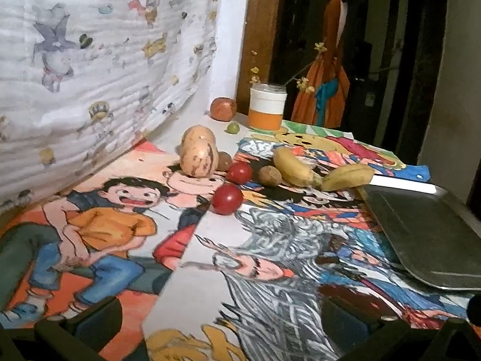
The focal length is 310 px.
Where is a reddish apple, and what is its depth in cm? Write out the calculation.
Location: (224, 109)
Endpoints: (209, 107), (236, 111)
Apparent size = √((236 − 209)² + (111 − 107)²) = 27 px
Actual size ≈ 6.6 cm
Depth = focal length × actual size / apparent size = 310 × 6.6 / 27 = 75.8 cm
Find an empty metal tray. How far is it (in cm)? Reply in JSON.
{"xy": [442, 235], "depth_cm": 33.9}
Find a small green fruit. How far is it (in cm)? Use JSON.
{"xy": [232, 127], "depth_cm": 63.8}
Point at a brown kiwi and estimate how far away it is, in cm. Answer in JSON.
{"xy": [269, 175], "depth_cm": 39.1}
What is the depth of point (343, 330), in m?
0.111
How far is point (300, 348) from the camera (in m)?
0.167
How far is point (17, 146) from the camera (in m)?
0.194
